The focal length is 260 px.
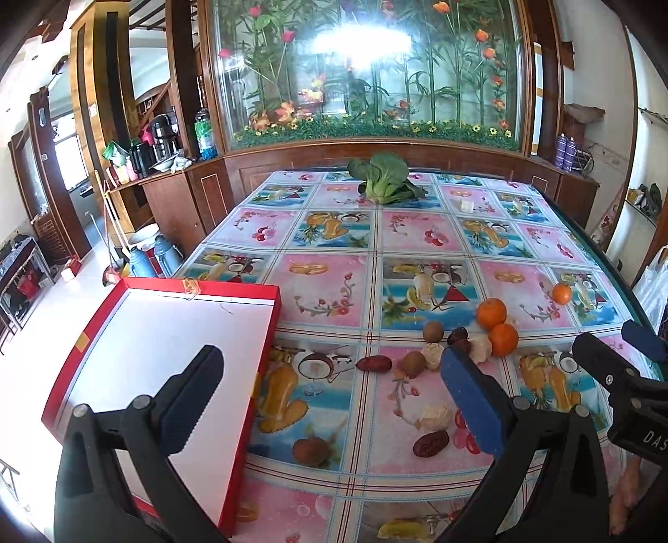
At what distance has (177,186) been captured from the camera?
125.6cm

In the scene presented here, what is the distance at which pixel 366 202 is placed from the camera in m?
0.508

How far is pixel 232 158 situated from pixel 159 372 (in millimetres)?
1394

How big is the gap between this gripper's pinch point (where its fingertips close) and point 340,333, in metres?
0.136

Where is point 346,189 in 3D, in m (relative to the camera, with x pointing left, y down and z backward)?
(-0.036, -0.201, -0.575)

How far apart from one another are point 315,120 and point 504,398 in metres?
1.442

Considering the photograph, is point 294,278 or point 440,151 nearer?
point 294,278

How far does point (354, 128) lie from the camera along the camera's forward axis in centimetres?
121.1

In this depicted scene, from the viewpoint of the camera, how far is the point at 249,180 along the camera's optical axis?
1.389 m

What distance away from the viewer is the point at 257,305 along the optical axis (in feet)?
0.964

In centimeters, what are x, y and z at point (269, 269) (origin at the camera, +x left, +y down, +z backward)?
(8.8, -0.9, -35.9)

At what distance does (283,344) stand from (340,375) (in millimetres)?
69

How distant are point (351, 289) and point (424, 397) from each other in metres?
0.160

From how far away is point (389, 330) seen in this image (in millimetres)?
261

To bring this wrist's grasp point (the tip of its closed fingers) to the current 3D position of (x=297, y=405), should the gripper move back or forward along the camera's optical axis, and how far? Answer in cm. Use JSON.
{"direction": "forward", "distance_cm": 7.2}

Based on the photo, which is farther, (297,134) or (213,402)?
(297,134)

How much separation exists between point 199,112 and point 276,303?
4.735 ft

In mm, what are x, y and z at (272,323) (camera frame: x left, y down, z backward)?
(60, 48, -253)

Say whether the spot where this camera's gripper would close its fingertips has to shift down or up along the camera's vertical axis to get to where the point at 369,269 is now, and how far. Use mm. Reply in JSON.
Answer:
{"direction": "up", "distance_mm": 43}

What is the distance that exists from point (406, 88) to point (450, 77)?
277mm

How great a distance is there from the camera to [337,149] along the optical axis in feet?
4.005

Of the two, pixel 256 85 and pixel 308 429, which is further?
pixel 256 85

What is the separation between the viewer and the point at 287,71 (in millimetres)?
1029

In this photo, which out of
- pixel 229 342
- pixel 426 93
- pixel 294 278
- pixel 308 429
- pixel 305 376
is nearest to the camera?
pixel 308 429

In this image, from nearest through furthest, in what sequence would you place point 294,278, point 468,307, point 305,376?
point 305,376
point 468,307
point 294,278

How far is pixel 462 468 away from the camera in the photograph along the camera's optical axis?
13.8cm

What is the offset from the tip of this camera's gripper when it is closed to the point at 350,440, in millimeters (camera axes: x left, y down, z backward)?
(-16, 97, -43)
